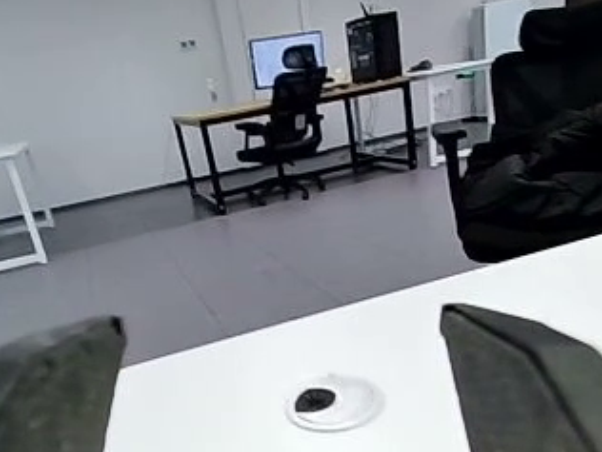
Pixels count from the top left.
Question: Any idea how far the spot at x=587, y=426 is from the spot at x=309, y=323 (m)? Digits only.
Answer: 0.420

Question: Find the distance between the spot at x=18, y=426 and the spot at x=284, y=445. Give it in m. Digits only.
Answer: 0.280

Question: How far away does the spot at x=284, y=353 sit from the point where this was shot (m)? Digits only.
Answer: 0.425

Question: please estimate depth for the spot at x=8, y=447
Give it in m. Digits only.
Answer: 0.058

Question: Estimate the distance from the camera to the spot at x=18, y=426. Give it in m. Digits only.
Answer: 0.060

